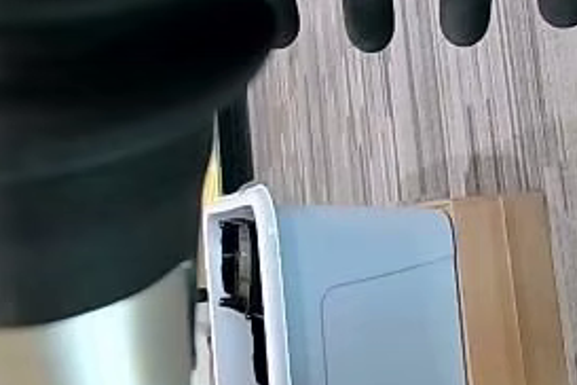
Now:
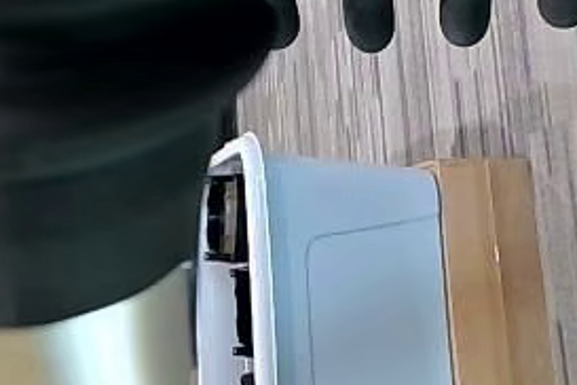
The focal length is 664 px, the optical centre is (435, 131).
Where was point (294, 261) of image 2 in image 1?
[309, 312]
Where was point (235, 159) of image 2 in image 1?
[247, 209]
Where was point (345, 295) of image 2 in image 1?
[360, 344]
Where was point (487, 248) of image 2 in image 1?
[503, 287]
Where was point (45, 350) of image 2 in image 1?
on the gripper
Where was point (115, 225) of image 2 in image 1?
on the gripper
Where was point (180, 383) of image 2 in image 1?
on the gripper
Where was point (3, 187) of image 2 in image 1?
on the gripper
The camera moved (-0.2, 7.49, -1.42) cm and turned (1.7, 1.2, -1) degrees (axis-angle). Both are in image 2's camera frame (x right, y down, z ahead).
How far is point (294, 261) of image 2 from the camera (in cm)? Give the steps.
Match in image 1: (309, 312)
Lens distortion: small
Corrected for the turn = (309, 312) rotated by (-1.7, -1.2, 1) degrees = (290, 332)
Parallax in y = 332 - 261 = 71 px
Pixels from centre = 332 - 131 = 201 px
Depth = (focal length · move down - pixels from centre · move ahead) / parallax = (664 · 7.49 - 201 · (-1.42)) / 71 = (4973.36 - (-285.42)) / 71 = 5258.78 / 71 = 74.1 cm
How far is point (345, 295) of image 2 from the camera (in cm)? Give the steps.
Match in image 1: (360, 344)
Lens distortion: small
Corrected for the turn = (360, 344) rotated by (-1.7, -1.2, 1) degrees = (341, 365)
Parallax in y = 365 - 295 = 70 px
Pixels from centre = 365 - 131 = 234 px
Depth = (focal length · move down - pixels from centre · move ahead) / parallax = (664 · 7.49 - 234 · (-1.42)) / 70 = (4973.36 - (-332.28)) / 70 = 5305.64 / 70 = 75.8 cm
